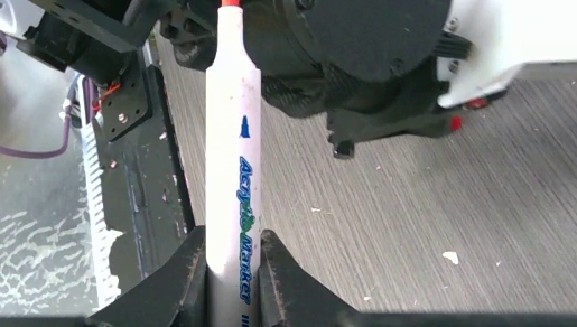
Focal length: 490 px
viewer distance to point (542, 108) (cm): 32.1
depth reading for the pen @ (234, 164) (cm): 10.8
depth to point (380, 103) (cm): 24.3
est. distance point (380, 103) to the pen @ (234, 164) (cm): 14.9
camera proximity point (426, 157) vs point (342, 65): point (342, 65)
